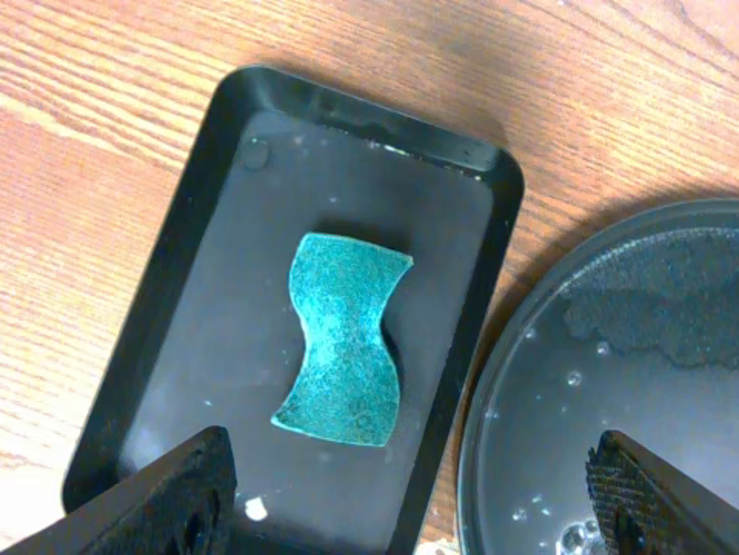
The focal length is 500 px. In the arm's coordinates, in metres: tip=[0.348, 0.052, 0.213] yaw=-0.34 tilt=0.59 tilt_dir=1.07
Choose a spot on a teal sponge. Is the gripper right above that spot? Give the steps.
Teal sponge: pixel (339, 407)
Where the gripper would land: (376, 379)
Gap right in the picture: about -0.021 m
Gap up in the picture: about -0.016 m
Picture right, in the arm's axes = (cos(yaw), sin(yaw)) = (cos(-0.34), sin(-0.34)) = (0.943, -0.333)
Picture up, in the arm's axes = (-sin(yaw), cos(yaw)) = (0.333, 0.943)
Move = gap right * picture right + gap up * picture up = -0.021 * (0.943, -0.333) + (-0.016) * (0.333, 0.943) = (-0.025, -0.008) m
New position = tip + move = (0.348, 0.052) + (-0.025, -0.008) = (0.323, 0.044) m
Length of the move = sqrt((-0.025)^2 + (-0.008)^2) = 0.026 m
Lined up (within 0.02 m)? 0.026 >= 0.02, so no
